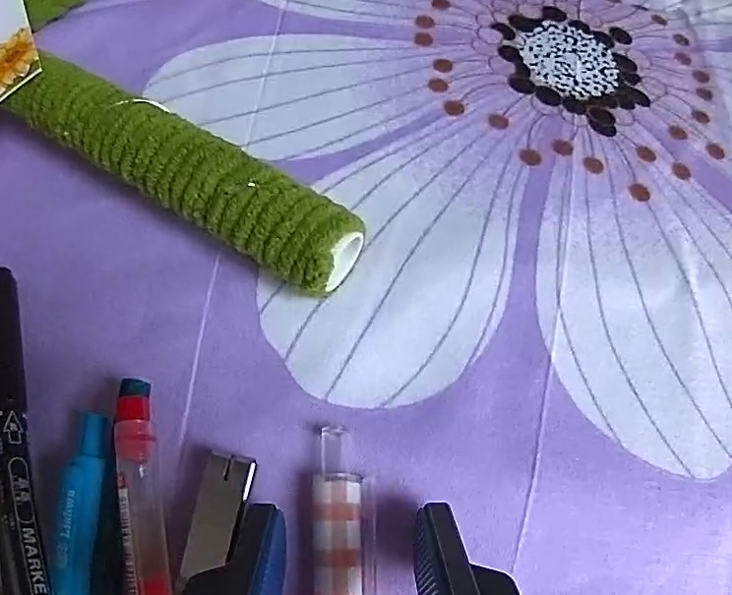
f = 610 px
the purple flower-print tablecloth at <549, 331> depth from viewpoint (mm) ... 138
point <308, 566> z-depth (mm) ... 119
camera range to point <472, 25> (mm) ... 182
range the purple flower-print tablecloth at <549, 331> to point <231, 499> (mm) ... 81
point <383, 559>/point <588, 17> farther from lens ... point <588, 17>
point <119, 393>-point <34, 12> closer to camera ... point <119, 393>
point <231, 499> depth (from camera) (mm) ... 120
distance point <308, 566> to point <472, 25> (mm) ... 166
